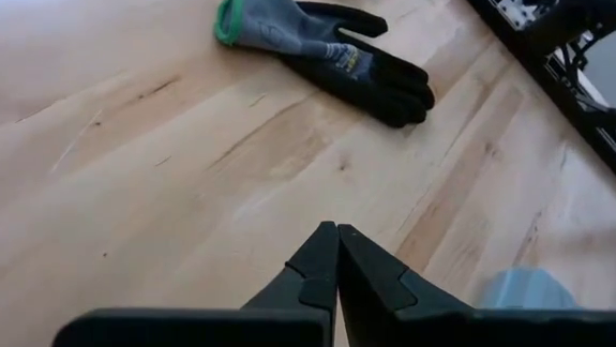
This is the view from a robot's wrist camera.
Prompt: What distance is the surface at (424, 236) from the camera at, in millimeters?
Response: The depth is 319 millimeters.

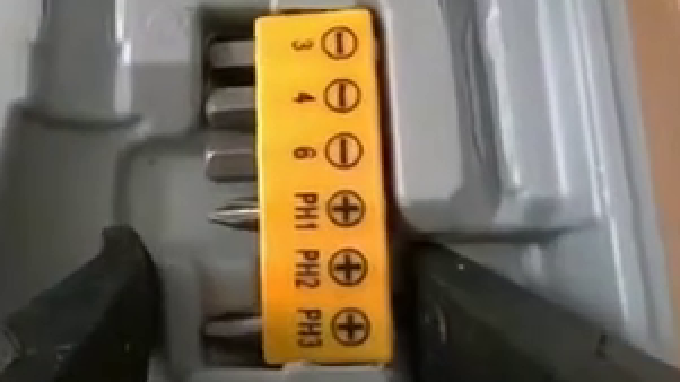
Prompt: What distance is the surface at (116, 256) from the camera at, in millimeters?
Response: The depth is 92 millimeters.

